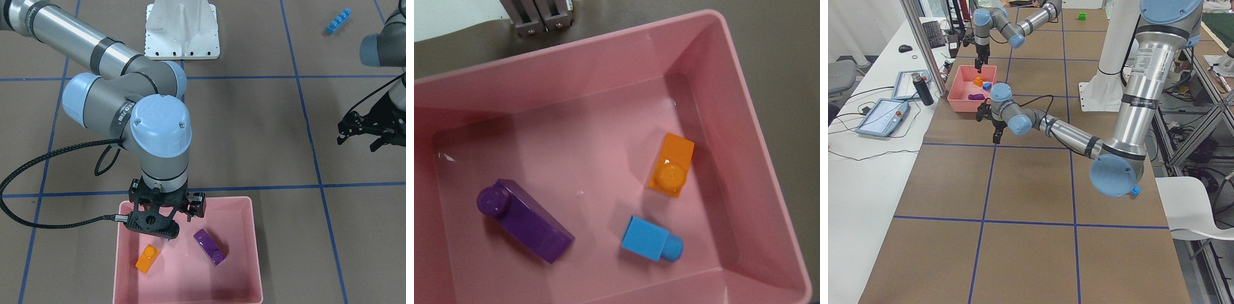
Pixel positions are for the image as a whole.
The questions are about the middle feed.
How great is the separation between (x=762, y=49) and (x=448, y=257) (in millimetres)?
423

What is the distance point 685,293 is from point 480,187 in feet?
0.789

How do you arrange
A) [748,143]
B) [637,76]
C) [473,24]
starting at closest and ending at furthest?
1. [748,143]
2. [637,76]
3. [473,24]

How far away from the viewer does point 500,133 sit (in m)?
0.334

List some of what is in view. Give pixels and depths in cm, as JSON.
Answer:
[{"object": "small light-blue block", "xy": [651, 240], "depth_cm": 28.2}, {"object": "orange block", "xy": [672, 165], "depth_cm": 26.8}, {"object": "purple block", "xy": [525, 218], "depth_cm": 28.5}]

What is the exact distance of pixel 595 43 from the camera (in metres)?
0.246

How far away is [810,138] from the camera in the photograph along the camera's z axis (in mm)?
329

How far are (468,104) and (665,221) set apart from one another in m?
0.236

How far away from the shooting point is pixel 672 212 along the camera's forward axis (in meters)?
0.317

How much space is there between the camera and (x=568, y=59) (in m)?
0.260

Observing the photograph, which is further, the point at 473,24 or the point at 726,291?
the point at 473,24

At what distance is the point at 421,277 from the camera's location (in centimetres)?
26.9

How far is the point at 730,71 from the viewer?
0.806ft

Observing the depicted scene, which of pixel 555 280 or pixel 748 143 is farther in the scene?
pixel 555 280

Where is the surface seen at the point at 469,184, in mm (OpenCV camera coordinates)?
(-165, 37, 325)

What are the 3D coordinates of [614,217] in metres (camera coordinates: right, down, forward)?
(-0.003, 0.071, 0.318)

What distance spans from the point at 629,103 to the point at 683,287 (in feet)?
0.662

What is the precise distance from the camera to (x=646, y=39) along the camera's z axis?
0.259 metres
